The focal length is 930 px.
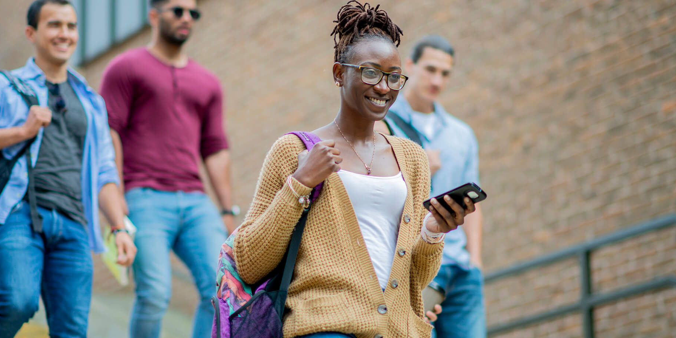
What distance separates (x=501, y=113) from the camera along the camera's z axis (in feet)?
32.3

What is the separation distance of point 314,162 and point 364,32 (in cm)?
63

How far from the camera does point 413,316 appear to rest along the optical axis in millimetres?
3257

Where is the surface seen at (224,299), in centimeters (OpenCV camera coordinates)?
(-38, 43, 306)

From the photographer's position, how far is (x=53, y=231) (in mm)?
4388

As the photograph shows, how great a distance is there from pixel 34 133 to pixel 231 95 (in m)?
9.20

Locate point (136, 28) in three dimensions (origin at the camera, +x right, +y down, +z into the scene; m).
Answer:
(-3.29, -2.28, 15.10)

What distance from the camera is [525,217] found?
9492 millimetres

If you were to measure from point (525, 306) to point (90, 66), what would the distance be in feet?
32.2

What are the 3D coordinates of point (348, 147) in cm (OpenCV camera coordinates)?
(4, -8, 339)

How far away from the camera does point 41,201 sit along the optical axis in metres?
4.42

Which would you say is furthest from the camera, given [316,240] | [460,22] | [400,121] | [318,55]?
[318,55]

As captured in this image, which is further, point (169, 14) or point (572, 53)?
point (572, 53)

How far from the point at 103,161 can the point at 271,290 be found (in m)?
2.14

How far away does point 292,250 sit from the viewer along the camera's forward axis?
3.09 meters

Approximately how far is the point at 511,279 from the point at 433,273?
6.43 meters

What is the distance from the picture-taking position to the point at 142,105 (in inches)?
218

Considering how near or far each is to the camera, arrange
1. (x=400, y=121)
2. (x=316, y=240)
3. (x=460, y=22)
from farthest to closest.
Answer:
(x=460, y=22) > (x=400, y=121) > (x=316, y=240)

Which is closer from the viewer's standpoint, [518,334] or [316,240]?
[316,240]

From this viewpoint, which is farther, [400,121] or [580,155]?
[580,155]

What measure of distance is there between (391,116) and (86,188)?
166 centimetres

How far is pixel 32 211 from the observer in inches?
171

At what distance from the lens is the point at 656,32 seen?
864cm
